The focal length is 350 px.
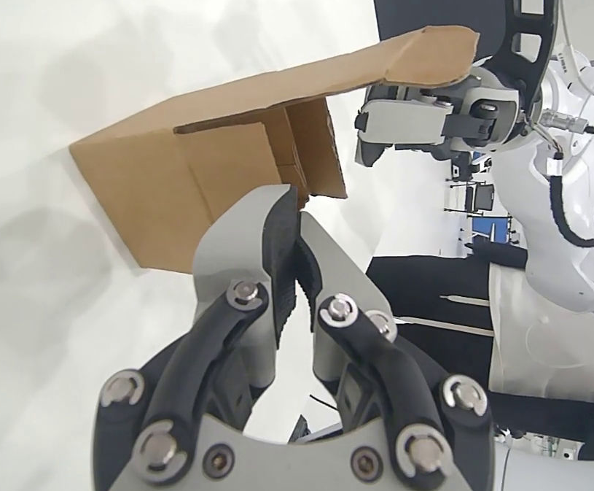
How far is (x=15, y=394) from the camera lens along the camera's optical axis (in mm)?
155

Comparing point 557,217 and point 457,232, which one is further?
point 457,232

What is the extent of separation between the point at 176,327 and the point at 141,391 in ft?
0.568

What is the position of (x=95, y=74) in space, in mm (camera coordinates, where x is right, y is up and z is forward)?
(-107, 91, 174)

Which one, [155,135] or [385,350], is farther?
[155,135]

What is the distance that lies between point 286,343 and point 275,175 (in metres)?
0.276

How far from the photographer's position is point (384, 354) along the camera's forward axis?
0.077 metres

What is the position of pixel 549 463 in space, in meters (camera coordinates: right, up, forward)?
(0.297, -0.257, 0.408)

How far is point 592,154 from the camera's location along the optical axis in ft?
1.019

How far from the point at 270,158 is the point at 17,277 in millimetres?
130

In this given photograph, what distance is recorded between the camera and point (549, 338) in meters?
0.714

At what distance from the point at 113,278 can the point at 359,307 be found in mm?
157

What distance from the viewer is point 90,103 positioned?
0.568ft

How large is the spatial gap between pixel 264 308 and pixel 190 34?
0.224 m

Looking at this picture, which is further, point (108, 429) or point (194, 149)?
point (194, 149)

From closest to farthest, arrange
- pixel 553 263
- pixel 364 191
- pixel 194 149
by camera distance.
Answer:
pixel 194 149
pixel 553 263
pixel 364 191

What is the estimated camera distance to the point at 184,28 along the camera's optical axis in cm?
22.0

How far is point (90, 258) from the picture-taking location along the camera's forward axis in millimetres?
182

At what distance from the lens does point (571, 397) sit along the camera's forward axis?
2.314 feet

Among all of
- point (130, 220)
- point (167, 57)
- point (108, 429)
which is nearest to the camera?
point (108, 429)

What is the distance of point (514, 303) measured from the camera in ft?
2.493

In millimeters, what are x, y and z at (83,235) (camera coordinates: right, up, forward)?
(-111, 5, 177)

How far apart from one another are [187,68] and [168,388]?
22.2 centimetres
